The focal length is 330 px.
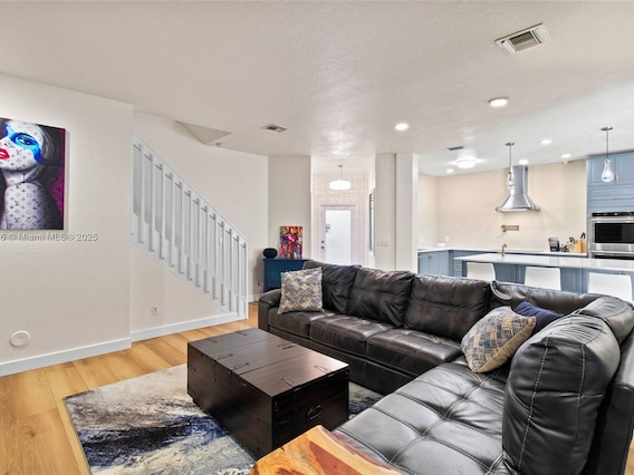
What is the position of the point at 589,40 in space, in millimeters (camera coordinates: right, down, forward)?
(1864, -1346, 2294)

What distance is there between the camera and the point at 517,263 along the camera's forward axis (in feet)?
14.9

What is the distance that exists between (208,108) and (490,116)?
317 cm

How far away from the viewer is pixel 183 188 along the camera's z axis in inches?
180

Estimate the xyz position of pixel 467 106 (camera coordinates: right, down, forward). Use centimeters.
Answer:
(157, -138, 350)

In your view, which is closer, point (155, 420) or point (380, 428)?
point (380, 428)

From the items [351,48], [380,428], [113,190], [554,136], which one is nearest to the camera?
[380,428]

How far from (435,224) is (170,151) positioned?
6.32 metres

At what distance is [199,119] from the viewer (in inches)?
156

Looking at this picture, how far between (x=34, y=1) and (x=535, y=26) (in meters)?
3.06

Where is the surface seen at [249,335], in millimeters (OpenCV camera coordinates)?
(-565, 816, 2758)

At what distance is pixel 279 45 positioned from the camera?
2330 millimetres

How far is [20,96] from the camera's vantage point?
295 centimetres

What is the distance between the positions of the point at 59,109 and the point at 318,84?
98.8 inches

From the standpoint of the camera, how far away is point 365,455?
42.2 inches

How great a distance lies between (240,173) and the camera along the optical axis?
5.72 meters

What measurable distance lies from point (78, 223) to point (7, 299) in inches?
34.4

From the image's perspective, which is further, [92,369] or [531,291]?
[92,369]

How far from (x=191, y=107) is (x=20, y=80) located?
4.78ft

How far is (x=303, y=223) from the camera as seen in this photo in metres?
6.15

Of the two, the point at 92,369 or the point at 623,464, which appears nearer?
the point at 623,464

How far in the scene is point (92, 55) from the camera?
8.22 feet

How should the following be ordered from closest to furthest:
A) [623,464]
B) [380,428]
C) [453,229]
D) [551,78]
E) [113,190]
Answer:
[623,464] < [380,428] < [551,78] < [113,190] < [453,229]
